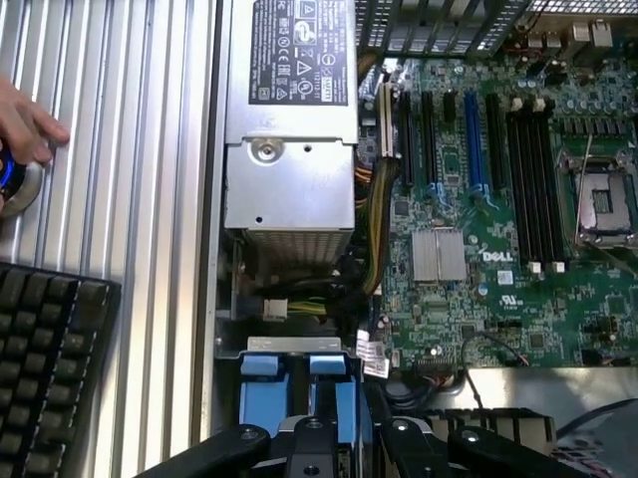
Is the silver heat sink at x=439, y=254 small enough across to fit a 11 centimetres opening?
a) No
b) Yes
b)
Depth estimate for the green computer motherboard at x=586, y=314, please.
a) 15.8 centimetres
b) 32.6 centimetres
b)
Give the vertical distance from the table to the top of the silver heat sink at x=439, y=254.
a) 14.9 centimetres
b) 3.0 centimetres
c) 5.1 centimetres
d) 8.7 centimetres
b)
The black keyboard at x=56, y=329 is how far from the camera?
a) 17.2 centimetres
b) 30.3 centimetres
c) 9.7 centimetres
b)
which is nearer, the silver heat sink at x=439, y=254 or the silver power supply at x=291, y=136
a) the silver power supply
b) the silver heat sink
a)
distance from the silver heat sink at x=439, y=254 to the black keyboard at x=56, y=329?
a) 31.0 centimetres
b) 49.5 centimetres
a)
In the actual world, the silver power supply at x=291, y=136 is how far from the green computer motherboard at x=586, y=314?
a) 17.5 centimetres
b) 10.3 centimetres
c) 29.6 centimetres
c)
